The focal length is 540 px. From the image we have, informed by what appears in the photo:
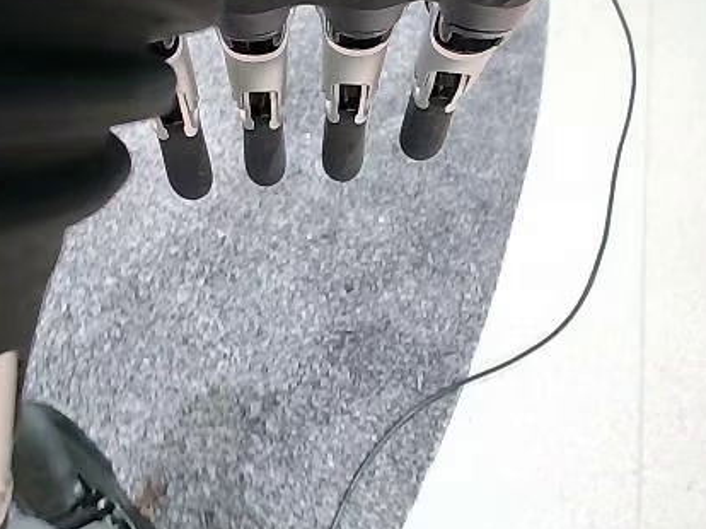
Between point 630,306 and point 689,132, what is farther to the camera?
point 689,132

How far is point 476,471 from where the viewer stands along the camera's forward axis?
54.3 centimetres

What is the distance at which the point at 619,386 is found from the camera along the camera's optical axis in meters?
0.629

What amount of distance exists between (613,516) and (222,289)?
1.497 ft

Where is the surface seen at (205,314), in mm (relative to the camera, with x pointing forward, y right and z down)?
(508, -144, 50)

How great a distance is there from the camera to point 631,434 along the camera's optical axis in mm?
613

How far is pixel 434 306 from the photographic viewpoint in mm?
590

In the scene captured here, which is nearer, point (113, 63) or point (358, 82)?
point (113, 63)

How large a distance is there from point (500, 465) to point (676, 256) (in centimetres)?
36.5

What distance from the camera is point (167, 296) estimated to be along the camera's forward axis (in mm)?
503

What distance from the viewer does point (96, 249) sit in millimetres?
497

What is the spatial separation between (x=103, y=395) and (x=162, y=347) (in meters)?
0.066

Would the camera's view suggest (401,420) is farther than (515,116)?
No

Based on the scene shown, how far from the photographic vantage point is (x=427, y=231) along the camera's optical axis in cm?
62.1

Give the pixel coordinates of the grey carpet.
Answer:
[336,350]

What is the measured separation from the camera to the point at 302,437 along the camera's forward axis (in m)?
0.497

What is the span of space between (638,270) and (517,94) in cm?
26.5

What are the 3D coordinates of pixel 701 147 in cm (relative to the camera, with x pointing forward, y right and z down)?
(80.9, 46.9, -15.6)
